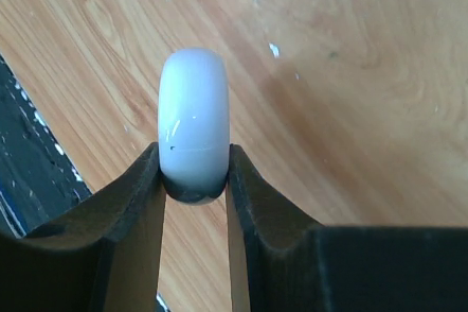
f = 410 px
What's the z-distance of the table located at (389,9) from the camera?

6.4 in

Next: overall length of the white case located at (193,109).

1.8 in

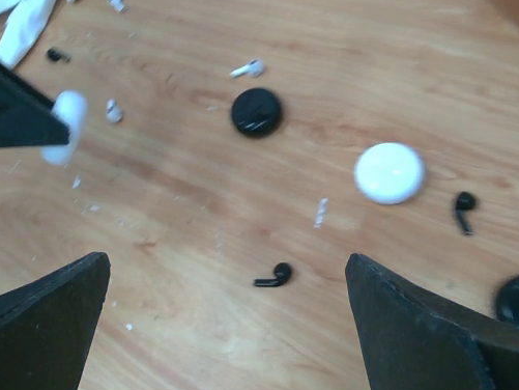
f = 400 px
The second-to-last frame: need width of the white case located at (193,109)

0.8 in

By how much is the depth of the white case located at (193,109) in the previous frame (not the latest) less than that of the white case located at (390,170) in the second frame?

7.6 in

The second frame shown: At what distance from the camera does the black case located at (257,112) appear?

14.1 in

